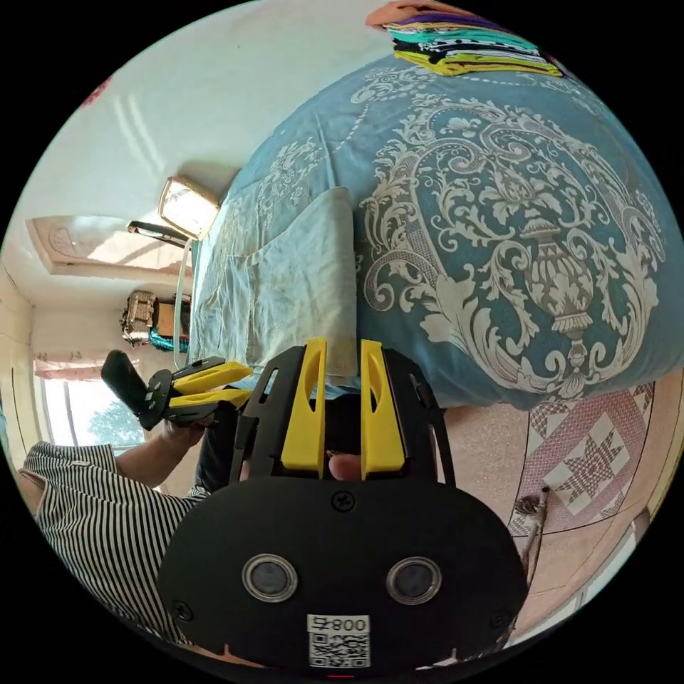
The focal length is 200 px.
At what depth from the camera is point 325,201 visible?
0.323 metres

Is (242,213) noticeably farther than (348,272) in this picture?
Yes

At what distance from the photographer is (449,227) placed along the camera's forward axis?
0.241 m

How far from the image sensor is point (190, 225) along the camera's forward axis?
48.45 inches

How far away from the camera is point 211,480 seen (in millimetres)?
507

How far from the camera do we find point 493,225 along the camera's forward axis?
0.663 ft

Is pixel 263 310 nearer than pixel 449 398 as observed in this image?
No

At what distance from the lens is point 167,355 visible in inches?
132.84

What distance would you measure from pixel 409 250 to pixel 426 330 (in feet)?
0.433

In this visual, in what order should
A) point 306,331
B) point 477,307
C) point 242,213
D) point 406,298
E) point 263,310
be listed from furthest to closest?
point 242,213
point 263,310
point 306,331
point 406,298
point 477,307

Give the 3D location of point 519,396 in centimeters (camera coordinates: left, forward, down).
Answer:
(-24.0, 20.6, 6.7)

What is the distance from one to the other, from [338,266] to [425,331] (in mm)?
177

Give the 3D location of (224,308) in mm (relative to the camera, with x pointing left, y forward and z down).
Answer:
(530, 779, -172)

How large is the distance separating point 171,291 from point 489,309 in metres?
4.094

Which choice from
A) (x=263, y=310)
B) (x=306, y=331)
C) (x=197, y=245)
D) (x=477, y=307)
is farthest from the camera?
(x=197, y=245)

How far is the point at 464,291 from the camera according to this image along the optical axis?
230 mm

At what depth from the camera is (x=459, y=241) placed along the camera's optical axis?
23.3 cm

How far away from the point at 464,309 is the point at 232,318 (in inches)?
30.52

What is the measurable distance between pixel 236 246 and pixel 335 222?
0.738 metres

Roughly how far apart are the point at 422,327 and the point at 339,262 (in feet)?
0.570

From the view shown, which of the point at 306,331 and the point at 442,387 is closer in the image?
the point at 442,387

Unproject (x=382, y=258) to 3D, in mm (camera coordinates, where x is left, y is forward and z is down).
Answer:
(-64, 316, -150)

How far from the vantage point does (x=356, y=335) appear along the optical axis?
0.334 metres
